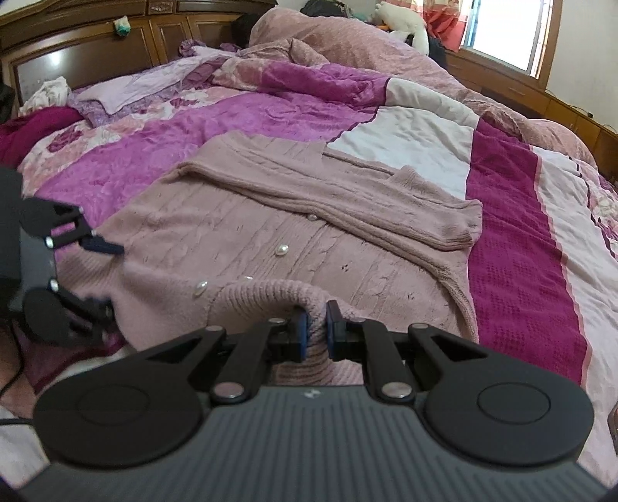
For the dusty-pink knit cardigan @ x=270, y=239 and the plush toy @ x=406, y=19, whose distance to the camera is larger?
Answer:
The plush toy lies farther out.
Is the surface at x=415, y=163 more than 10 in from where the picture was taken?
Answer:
Yep
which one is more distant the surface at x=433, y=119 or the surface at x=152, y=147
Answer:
Farther: the surface at x=433, y=119
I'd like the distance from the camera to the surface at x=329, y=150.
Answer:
Its depth is about 20.2 in.
